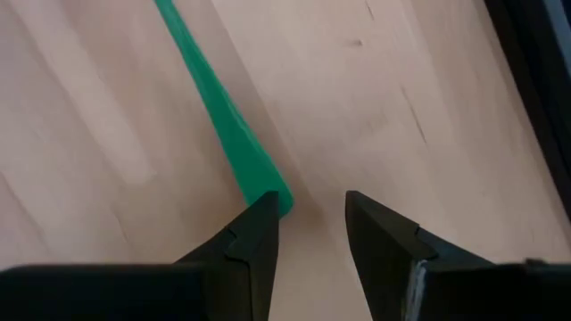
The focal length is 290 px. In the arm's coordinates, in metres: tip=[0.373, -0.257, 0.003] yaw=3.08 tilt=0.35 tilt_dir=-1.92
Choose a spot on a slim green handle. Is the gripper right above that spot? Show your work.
Slim green handle: pixel (259, 177)
Spot straight below the gripper: (309, 205)
Offset right in the image ≈ -0.021 m
Offset up in the image ≈ 0.012 m
Image right, in the arm's axes = (cos(yaw), sin(yaw)) = (cos(3.08), sin(3.08)) = (-0.998, 0.062)
Image up, in the arm's axes = (-sin(yaw), cos(yaw)) = (-0.062, -0.998)
Move = offset right · image right + offset up · image up = -0.021 · (-0.998, 0.062) + 0.012 · (-0.062, -0.998) = (0.020, -0.013) m
Target = tip + move = (0.373, -0.257) + (0.020, -0.013) = (0.393, -0.270) m
Distance to move = √(0.020² + (-0.013)²) = 0.024 m
Lined up (within 0.02 m)? 0.024 ≥ 0.02, so no
